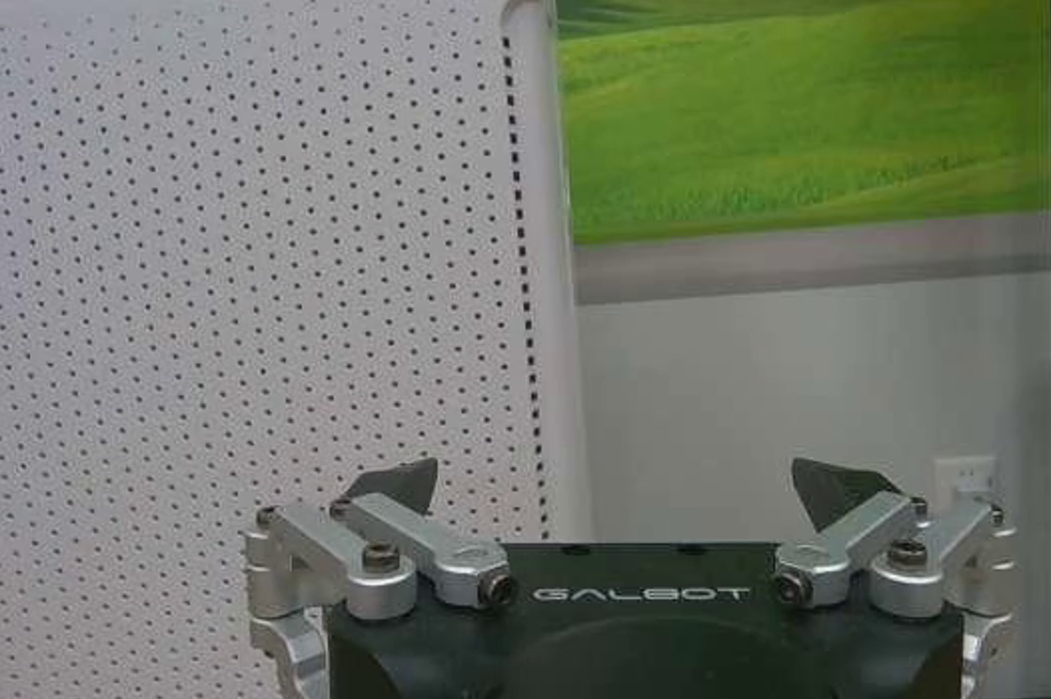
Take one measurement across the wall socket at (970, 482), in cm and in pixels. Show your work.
Real size: about 8.2 cm
Edges: (936, 485), (996, 481)
Size in pixels = sqrt((996 - 936)^2 + (485 - 481)^2) = 60 px
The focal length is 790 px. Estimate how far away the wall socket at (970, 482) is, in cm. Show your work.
Depth = focal length * real size / size in pixels = 790 * 8.2 / 60 = 108.0 cm
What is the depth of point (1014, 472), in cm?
110.2
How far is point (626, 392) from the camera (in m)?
1.120
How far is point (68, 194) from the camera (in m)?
0.590
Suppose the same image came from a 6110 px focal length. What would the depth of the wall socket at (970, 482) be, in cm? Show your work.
Depth = focal length * real size / size in pixels = 6110 * 8.2 / 60 = 835.0 cm
